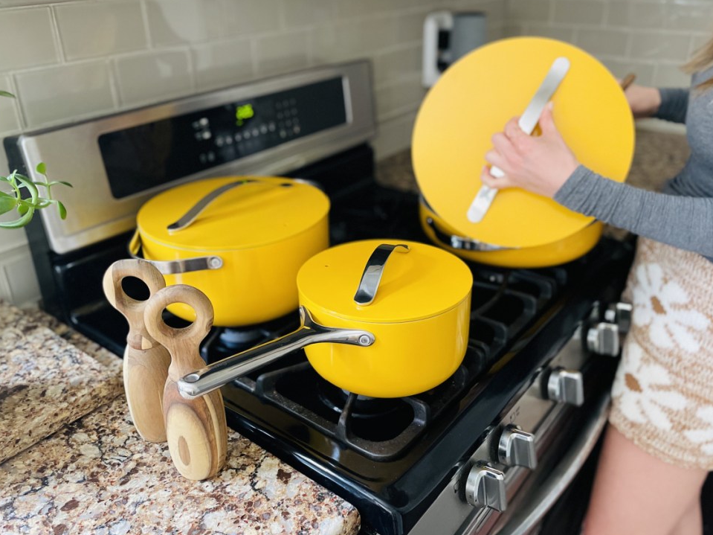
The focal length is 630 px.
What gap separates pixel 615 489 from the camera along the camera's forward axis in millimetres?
998

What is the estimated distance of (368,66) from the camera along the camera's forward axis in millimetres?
1266

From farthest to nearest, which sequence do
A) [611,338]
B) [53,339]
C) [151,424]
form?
[611,338] → [53,339] → [151,424]

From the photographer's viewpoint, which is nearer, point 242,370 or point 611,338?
point 242,370

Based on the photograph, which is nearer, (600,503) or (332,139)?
(600,503)

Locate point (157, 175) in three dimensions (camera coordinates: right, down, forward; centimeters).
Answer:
(-31, -14, 97)

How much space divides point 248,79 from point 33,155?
1.45ft

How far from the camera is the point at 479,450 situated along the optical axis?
27.6 inches

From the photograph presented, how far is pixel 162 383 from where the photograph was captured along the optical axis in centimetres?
66

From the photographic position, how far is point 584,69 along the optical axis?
0.92 meters

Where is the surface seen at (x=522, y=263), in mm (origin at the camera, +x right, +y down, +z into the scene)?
(254, -6, 957)

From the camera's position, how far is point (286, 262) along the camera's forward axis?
790mm

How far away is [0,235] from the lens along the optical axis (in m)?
0.89

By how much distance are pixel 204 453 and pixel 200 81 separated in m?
0.68

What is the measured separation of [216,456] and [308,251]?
30cm

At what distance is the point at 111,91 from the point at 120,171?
13 cm

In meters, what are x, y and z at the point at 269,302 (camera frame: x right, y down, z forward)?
(-0.11, 0.04, 0.80)

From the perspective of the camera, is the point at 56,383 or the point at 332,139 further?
the point at 332,139

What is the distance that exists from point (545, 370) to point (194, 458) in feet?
1.59

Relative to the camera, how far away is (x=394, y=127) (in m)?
1.54

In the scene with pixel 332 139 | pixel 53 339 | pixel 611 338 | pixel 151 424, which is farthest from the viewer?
pixel 332 139

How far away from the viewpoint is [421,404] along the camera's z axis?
69 centimetres

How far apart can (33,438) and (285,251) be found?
0.35 m
